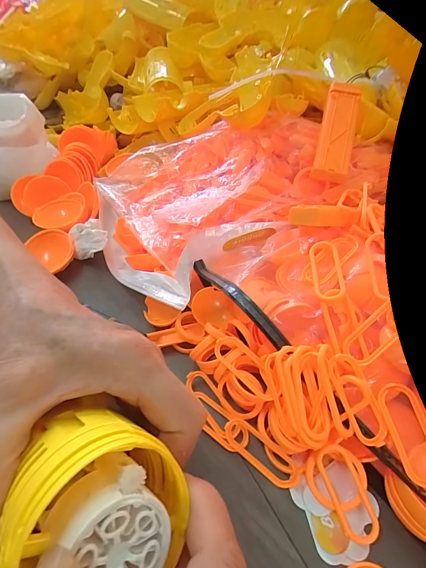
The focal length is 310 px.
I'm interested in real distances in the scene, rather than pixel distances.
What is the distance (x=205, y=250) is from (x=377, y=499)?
0.220 meters

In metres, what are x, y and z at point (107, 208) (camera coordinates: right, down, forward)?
(-0.131, -0.094, 0.385)

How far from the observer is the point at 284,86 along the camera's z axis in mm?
411

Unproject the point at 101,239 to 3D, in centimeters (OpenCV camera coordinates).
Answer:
(-11.6, -4.6, 32.4)

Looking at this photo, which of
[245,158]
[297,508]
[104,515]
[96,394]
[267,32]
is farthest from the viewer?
[267,32]

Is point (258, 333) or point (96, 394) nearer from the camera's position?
point (96, 394)

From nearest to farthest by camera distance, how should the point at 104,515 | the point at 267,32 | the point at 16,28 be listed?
the point at 104,515 < the point at 267,32 < the point at 16,28

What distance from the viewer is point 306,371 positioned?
7.71 inches

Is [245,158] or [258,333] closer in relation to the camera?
[258,333]

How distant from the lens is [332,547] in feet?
0.587

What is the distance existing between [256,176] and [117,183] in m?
0.159

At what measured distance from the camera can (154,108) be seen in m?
0.386

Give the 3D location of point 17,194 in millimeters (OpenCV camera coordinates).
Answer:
(-231, -106, 369)

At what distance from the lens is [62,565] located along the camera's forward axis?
0.080 m

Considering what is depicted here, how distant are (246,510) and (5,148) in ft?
1.415

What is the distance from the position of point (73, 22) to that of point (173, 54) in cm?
24.3

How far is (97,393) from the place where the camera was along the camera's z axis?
12.5 cm

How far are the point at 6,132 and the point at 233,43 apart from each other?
31.8 centimetres

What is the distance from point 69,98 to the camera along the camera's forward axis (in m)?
0.524

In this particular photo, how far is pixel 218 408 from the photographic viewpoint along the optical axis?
23.1 centimetres

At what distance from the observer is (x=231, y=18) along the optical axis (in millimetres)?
471

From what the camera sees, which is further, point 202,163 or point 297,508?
point 202,163
